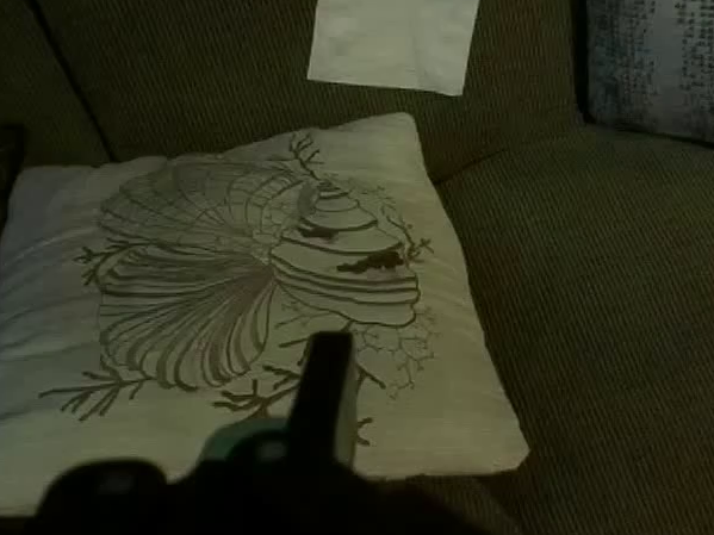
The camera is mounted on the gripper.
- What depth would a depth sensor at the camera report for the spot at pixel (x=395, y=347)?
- 65.3 centimeters.
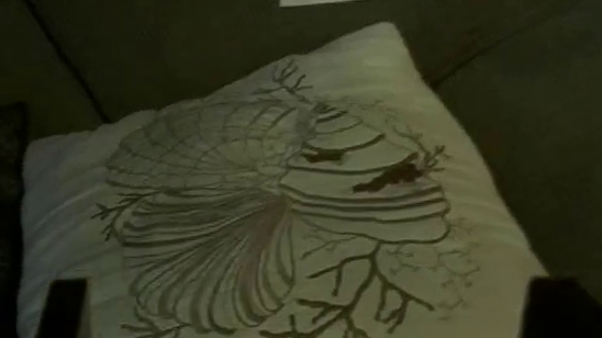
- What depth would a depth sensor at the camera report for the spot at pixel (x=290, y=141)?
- 66.2 centimeters.
